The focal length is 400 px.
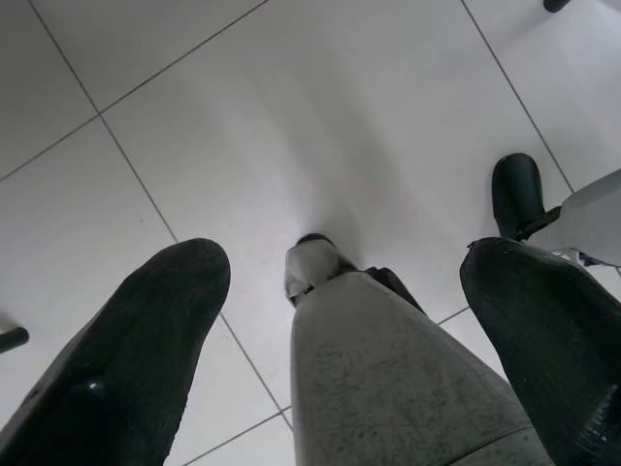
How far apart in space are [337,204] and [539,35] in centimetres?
38.5

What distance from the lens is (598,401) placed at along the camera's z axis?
2.39 inches

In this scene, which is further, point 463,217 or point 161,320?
point 463,217

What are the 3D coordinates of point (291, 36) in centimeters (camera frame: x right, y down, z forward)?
(-3.5, -28.8, 57.9)

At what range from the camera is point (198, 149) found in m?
0.60

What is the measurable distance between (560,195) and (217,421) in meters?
0.65

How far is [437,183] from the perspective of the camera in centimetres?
59.6

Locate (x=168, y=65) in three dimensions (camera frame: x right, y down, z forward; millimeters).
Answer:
(-222, -249, 588)

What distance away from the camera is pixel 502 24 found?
1.876ft

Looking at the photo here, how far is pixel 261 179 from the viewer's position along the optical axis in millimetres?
601

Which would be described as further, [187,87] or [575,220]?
[187,87]

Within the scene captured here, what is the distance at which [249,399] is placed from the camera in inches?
24.87

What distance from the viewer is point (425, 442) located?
0.10m

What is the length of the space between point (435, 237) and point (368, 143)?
177 mm

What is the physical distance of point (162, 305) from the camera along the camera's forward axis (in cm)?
7.2

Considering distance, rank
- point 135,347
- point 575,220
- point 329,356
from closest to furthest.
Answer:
point 135,347, point 329,356, point 575,220

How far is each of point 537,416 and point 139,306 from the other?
7.9 centimetres

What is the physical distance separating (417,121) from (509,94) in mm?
141

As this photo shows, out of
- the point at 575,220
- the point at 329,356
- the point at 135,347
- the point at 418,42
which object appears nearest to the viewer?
the point at 135,347

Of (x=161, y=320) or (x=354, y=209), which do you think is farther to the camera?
(x=354, y=209)

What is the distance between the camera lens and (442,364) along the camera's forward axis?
0.12 meters

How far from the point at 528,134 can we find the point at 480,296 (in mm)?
588

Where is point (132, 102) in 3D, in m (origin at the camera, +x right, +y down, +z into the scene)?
(-0.279, -0.196, 0.595)
